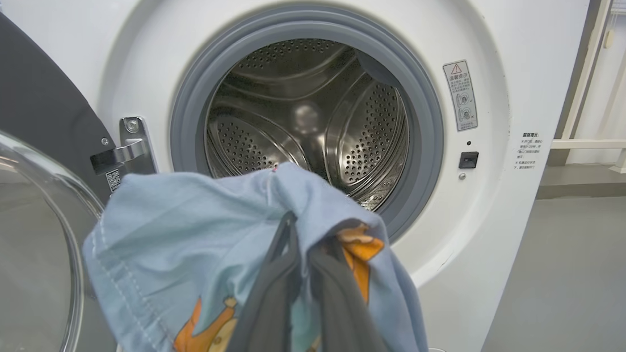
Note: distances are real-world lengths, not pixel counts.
The distance from the spot at (553, 81) to the spot at (445, 41) is 13 centimetres.
As far as I can tell, the spot at (553, 81) is 29 centimetres from the camera.
The distance from the camera to the spot at (554, 173) is 121 centimetres.
In this image, the depth of the spot at (84, 338) is roughly 23 centimetres.
